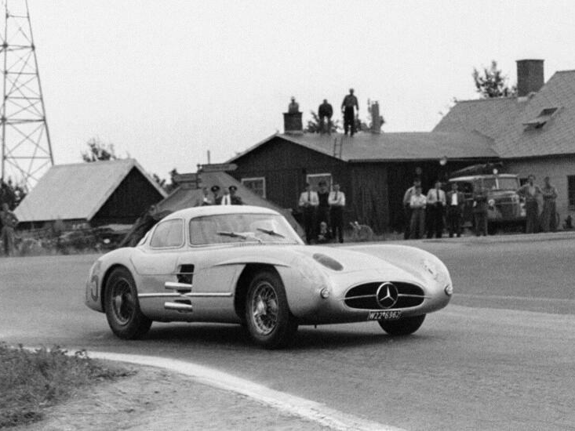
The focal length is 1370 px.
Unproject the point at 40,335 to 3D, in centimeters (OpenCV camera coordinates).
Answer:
(-256, 124, 1420)

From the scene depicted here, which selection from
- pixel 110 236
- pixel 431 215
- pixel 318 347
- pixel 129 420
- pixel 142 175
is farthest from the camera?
pixel 142 175

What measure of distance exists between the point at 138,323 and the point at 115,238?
31083 millimetres

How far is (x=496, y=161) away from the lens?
5255 cm

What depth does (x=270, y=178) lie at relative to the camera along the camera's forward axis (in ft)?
176

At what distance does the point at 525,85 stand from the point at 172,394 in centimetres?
5363

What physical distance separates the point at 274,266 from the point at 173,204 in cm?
2589

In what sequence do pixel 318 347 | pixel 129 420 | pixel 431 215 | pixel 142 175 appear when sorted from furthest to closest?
pixel 142 175
pixel 431 215
pixel 318 347
pixel 129 420

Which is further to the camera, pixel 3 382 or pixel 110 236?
pixel 110 236

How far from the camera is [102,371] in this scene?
9930 mm

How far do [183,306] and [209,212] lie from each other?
117 cm

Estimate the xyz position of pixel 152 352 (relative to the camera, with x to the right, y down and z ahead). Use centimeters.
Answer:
(-120, 122, 1224)

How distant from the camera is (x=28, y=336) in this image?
46.1ft

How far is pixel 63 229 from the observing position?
163 feet

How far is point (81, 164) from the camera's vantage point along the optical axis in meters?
62.2

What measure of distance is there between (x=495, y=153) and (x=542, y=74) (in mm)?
10495

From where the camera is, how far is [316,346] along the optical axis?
12.1 m

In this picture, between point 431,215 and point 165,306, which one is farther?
point 431,215

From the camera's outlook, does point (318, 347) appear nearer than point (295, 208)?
Yes

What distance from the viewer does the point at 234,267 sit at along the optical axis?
1234cm

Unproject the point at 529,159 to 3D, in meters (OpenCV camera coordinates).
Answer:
(9.09, -2.10, 51.56)

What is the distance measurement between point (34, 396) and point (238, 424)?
1.59 m

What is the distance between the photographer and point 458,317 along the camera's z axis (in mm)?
14800
